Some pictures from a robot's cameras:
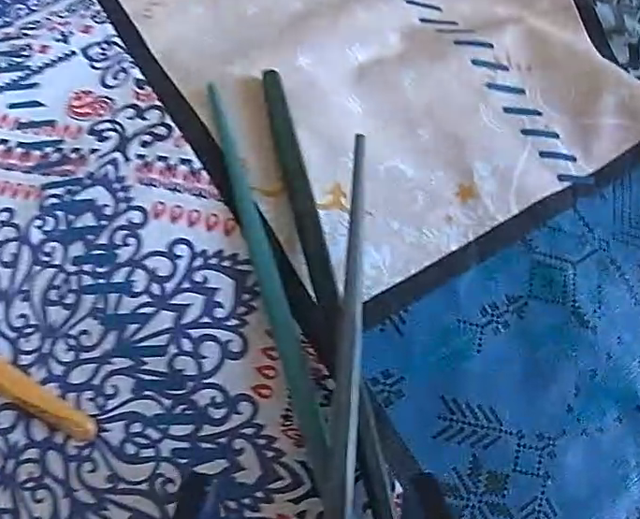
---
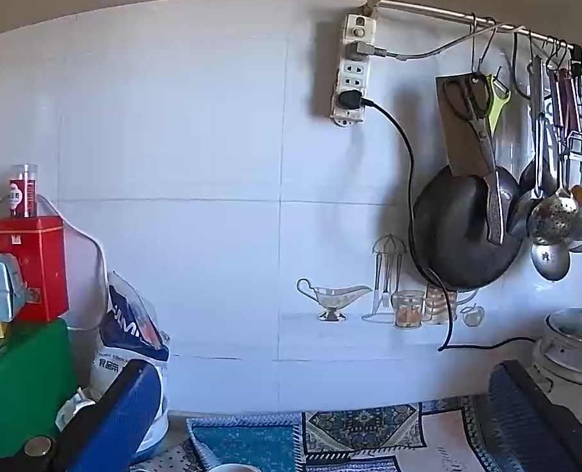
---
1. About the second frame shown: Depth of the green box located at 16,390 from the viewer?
46.6 cm.
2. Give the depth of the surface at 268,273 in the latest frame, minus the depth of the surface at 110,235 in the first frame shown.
53.8 cm.
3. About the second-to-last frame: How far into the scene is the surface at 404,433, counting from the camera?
14.2 cm.
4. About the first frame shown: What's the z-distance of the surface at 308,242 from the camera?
15.8 cm.
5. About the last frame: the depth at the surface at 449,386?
72.5 cm.
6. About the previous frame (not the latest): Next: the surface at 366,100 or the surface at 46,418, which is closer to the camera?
The surface at 46,418.
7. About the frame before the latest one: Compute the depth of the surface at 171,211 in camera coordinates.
15.8 cm.
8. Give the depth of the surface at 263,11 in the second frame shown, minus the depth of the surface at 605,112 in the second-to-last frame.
44.6 cm.
